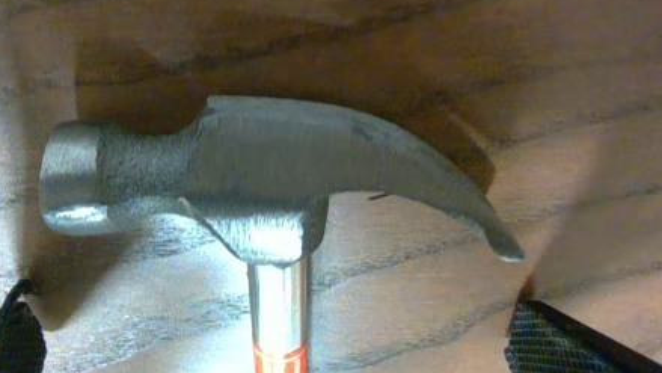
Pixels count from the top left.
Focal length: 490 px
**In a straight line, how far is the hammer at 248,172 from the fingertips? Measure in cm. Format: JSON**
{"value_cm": 4.5}

